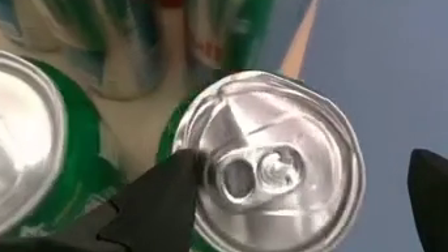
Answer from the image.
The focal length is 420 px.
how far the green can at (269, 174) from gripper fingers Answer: My estimate: 11 mm.
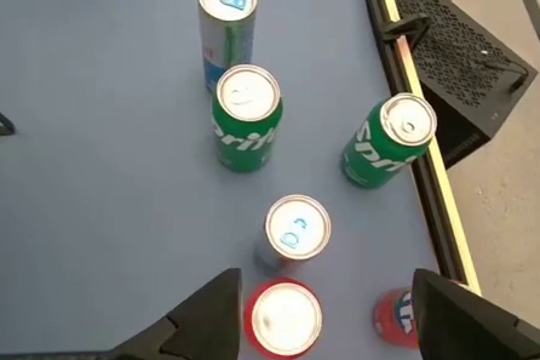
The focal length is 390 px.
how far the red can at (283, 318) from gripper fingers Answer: My estimate: 190 mm.
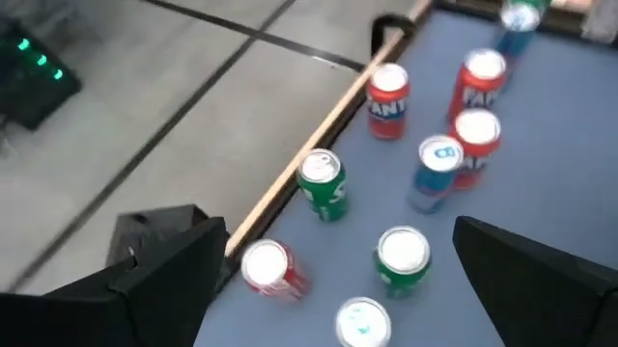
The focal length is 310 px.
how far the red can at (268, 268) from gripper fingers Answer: My estimate: 283 mm.
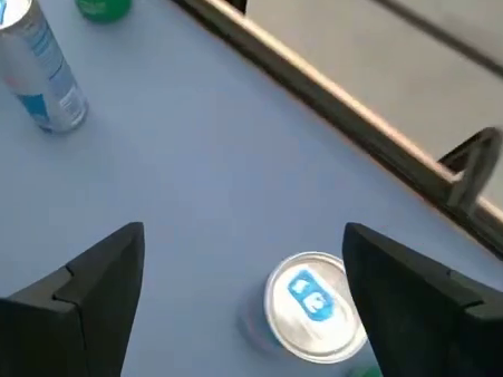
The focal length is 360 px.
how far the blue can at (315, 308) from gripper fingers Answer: My estimate: 87 mm.
